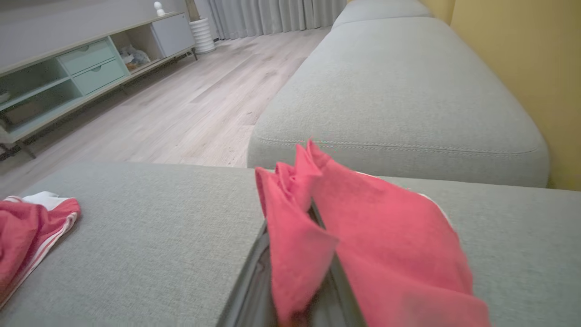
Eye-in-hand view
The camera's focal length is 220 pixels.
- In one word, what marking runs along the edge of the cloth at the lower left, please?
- Stripes
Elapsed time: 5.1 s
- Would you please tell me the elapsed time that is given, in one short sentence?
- The elapsed time is 5.1 s.
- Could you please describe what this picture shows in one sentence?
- A dark gripper holds a piece of coral-red fabric above a grey sofa, with another red and white cloth at the left and a low cabinet on a wood-look floor in the background.
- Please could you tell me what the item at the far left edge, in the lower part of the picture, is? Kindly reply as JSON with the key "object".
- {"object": "red and white cloth"}
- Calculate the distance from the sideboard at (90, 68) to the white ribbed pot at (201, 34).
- 4.8 feet
